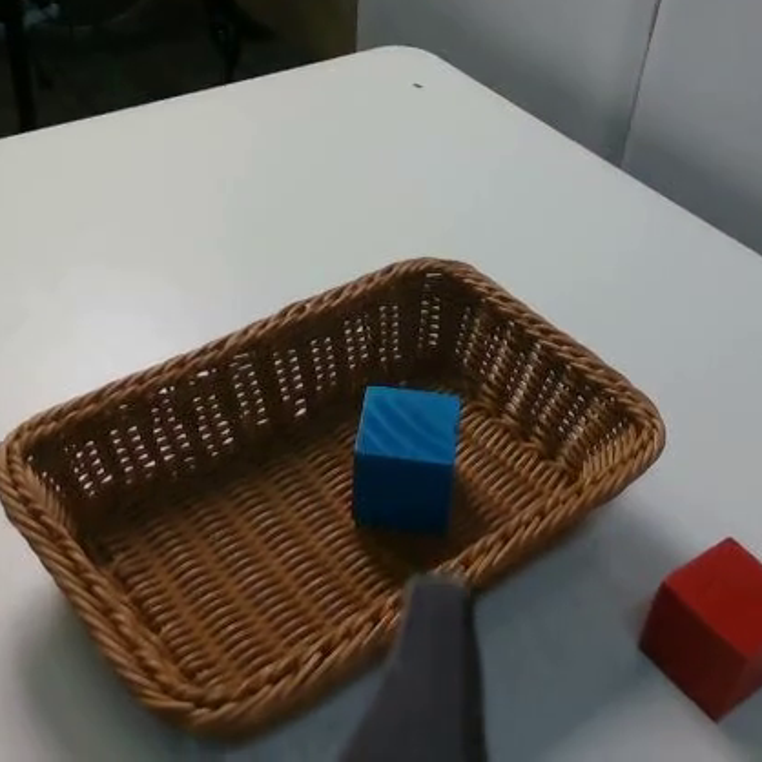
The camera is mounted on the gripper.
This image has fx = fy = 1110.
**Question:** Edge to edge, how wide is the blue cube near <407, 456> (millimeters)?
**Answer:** 47 mm.

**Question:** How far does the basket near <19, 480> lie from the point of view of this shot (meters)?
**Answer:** 0.503 m.

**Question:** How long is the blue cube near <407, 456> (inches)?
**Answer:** 2.8 in.

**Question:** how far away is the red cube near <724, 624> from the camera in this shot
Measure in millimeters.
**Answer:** 488 mm.

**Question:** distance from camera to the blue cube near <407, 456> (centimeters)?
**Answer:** 53.2 cm.

